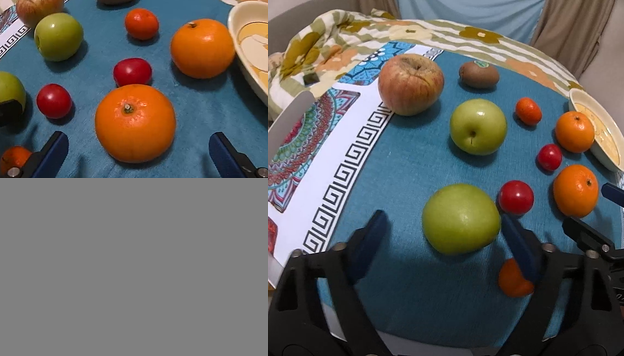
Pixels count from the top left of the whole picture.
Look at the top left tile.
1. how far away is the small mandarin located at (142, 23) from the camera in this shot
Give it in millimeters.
183 millimeters
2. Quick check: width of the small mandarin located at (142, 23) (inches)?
1.5 inches
